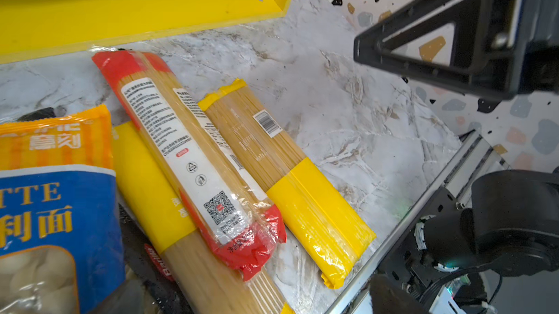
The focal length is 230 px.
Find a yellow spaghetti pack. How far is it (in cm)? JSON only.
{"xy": [335, 237], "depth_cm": 27.0}
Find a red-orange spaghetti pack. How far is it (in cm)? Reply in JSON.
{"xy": [237, 218], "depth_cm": 22.7}
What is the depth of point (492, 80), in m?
0.11
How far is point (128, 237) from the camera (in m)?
0.20
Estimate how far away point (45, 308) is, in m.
0.12
